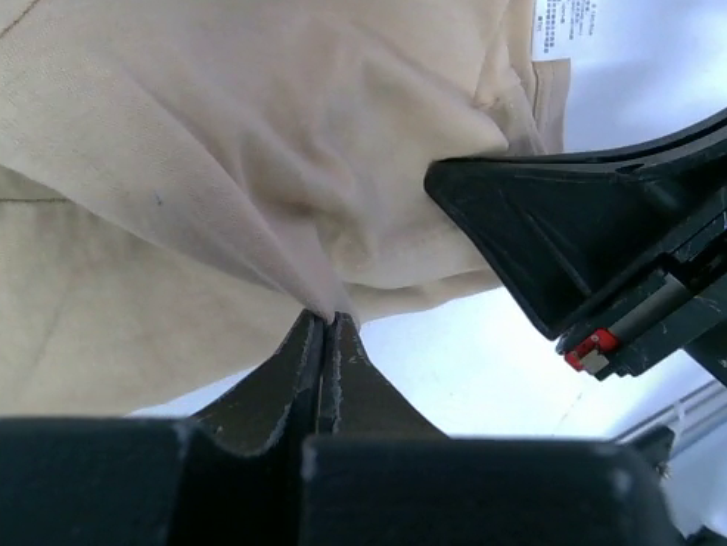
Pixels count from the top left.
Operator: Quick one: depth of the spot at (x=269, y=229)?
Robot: About 197 millimetres.
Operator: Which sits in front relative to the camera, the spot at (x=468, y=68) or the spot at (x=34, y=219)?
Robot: The spot at (x=34, y=219).
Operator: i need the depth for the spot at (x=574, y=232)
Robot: About 204 millimetres.
